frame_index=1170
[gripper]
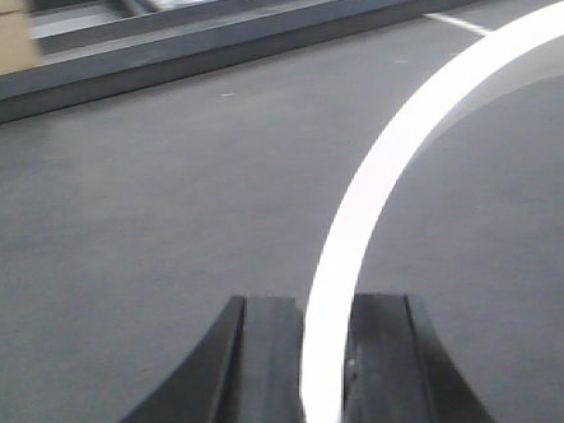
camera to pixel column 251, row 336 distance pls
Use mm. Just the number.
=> 111
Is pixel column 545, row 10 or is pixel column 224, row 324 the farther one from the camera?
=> pixel column 545, row 10
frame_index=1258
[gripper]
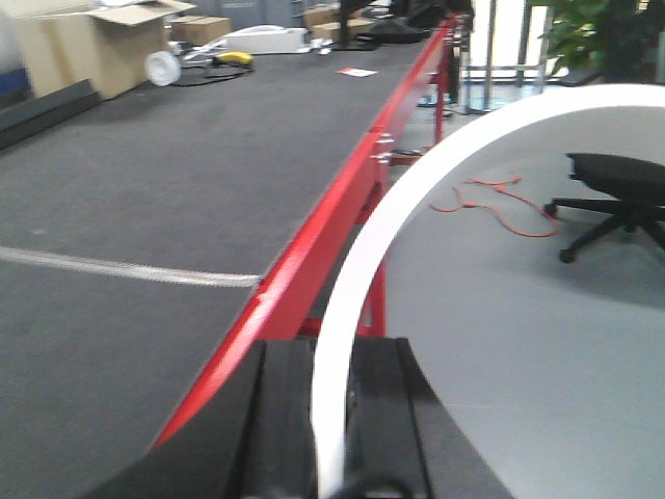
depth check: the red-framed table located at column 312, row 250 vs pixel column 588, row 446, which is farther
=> pixel column 588, row 446
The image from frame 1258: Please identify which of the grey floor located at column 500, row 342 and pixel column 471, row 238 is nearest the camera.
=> grey floor located at column 500, row 342
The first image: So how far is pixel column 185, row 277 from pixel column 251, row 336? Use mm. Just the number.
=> 573
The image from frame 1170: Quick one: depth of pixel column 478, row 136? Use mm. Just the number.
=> 853
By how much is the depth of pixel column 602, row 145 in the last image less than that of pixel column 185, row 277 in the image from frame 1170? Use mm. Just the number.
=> 519
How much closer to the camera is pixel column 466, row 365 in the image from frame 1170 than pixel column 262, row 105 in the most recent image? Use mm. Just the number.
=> 986
